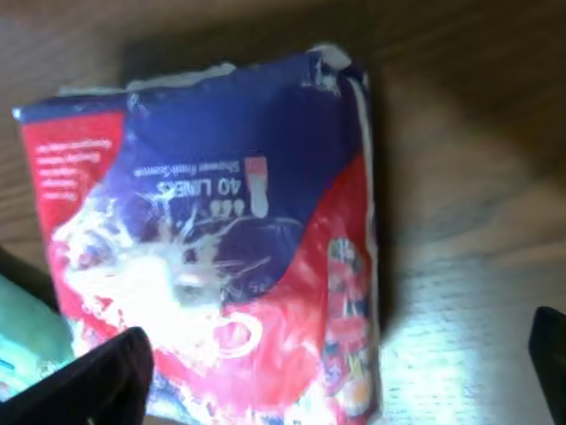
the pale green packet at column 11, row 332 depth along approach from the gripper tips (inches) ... 3.4
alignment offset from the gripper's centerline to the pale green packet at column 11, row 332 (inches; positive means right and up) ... -6.8, -2.9
